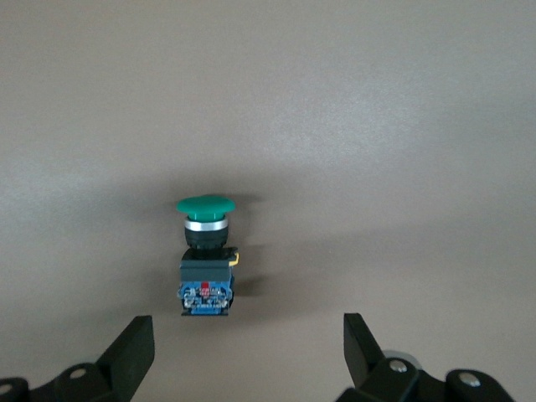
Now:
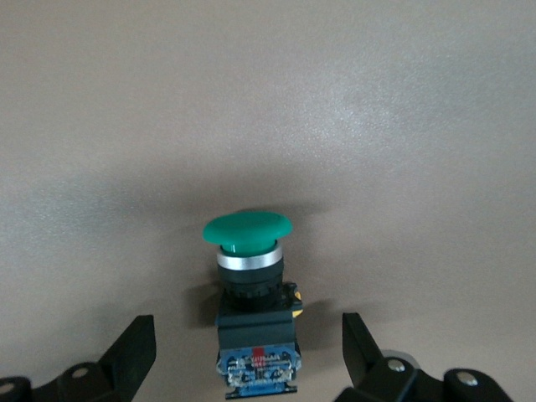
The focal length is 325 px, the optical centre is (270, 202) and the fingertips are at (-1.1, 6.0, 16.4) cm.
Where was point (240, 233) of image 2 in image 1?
[201, 206]
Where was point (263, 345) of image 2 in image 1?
[208, 281]
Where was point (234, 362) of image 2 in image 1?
[189, 290]
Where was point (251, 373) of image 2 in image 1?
[199, 299]
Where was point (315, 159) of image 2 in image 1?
[259, 166]
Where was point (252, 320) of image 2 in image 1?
[203, 264]
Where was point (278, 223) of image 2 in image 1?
[227, 203]
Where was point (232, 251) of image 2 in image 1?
[194, 218]
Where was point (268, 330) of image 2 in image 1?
[213, 272]
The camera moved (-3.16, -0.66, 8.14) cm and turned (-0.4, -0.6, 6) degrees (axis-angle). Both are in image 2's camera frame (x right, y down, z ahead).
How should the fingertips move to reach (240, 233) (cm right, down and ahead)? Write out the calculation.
Match in image 1: (201, 206)
Lens distortion: small
With the camera's turn undone = (201, 206) rotated by (0.4, 0.6, -6) degrees = (205, 211)
Disparity in x = 205 - 240 = -35 px
Pixels from centre = 205 - 270 = -65 px
Depth = (focal length * move right - pixels from centre * move ahead) / disparity = (325 * (-3.16) - (-65) * 8.14) / (-35) = (-1027 - (-529.1)) / (-35) = -497.9 / (-35) = 14.2 cm
Right of the camera = (x - centre x) * depth / focal length = (240 - 270) * 14.2 / 325 = -1.3 cm
Down from the camera = (y - centre y) * depth / focal length = (233 - 202) * 14.2 / 325 = 1.4 cm
From the fingertips = (right, down, depth) - fingertips = (-1.3, 1.4, 14.2) - (-1.1, 6.0, 16.4) = (-0.2, -4.6, -2.2) cm
Would closing now pinch that exact spot? no
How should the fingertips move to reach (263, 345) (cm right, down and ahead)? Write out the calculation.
Match in image 1: (208, 281)
Lens distortion: small
With the camera's turn undone = (208, 281) rotated by (0.4, 0.6, -6) degrees = (220, 284)
Disparity in y = 284 - 345 = -61 px
Pixels from centre = 284 - 202 = 82 px
Depth = (focal length * move down - pixels from centre * move ahead) / disparity = (325 * (-0.66) - 82 * 8.14) / (-61) = (-214.5 - 667.48) / (-61) = -881.98 / (-61) = 14.5 cm
Right of the camera = (x - centre x) * depth / focal length = (263 - 270) * 14.5 / 325 = -0.3 cm
Down from the camera = (y - centre y) * depth / focal length = (345 - 202) * 14.5 / 325 = 6.4 cm
From the fingertips = (right, down, depth) - fingertips = (-0.3, 6.4, 14.5) - (-1.1, 6.0, 16.4) = (0.8, 0.4, -1.9) cm
Would closing now pinch that exact spot? yes
